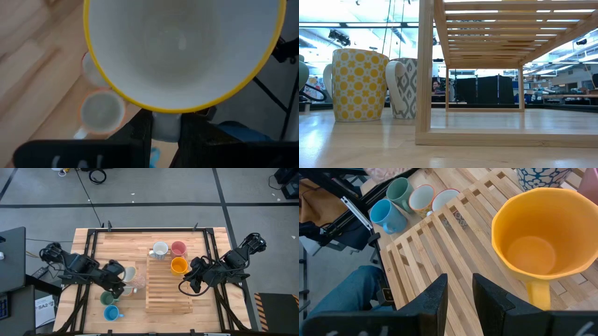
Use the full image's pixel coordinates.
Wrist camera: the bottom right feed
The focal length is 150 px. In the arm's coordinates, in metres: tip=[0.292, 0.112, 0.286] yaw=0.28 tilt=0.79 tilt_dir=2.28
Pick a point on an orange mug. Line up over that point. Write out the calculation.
Orange mug: at (537, 242)
Going straight down, the gripper lands at: (489, 293)
Gap right in the image ≈ 0.074 m
Gap up in the image ≈ 0.065 m
Image right, in the arm's axes = (cos(yaw), sin(yaw)) = (cos(0.28), sin(0.28)) = (0.961, 0.276)
Image up, in the arm's axes = (-sin(yaw), cos(yaw)) = (-0.276, 0.961)
Move = gap right · image right + gap up · image up = 0.074 · (0.961, 0.276) + 0.065 · (-0.276, 0.961) = (0.053, 0.083) m
Target = tip + move = (0.292, 0.112) + (0.053, 0.083) = (0.345, 0.195) m
Distance to move = √(0.053² + 0.083²) = 0.098 m
Lined up already (within 0.02 m)? 0.098 ≥ 0.02, so no
